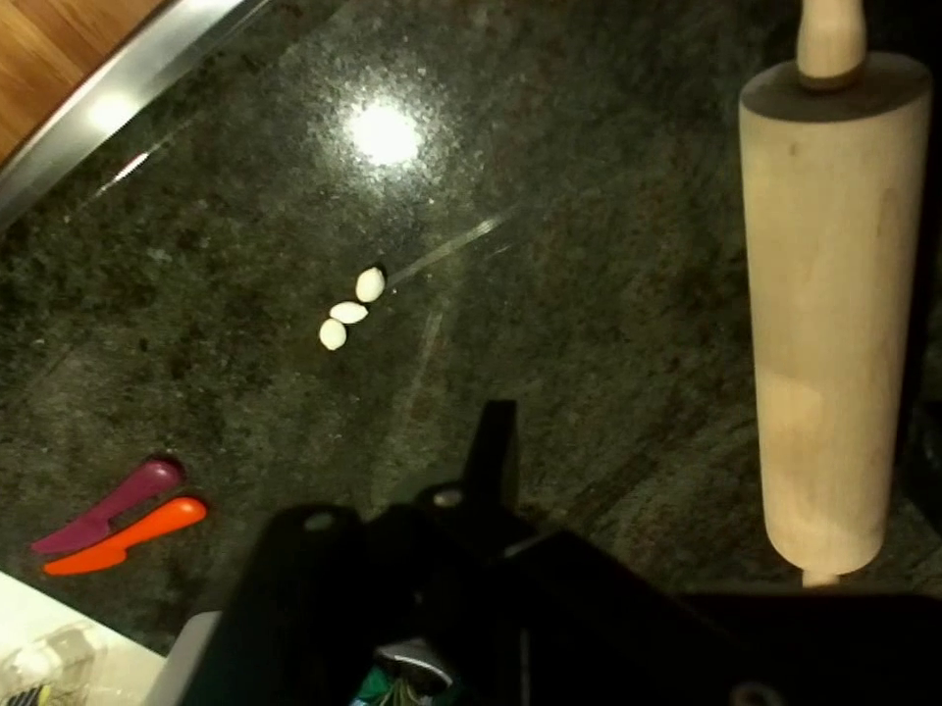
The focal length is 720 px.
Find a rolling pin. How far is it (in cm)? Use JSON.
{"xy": [835, 106], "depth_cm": 22.0}
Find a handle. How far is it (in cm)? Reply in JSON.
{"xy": [159, 474], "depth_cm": 45.2}
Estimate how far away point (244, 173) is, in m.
0.317
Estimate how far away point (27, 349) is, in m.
0.390
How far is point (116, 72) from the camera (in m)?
0.301
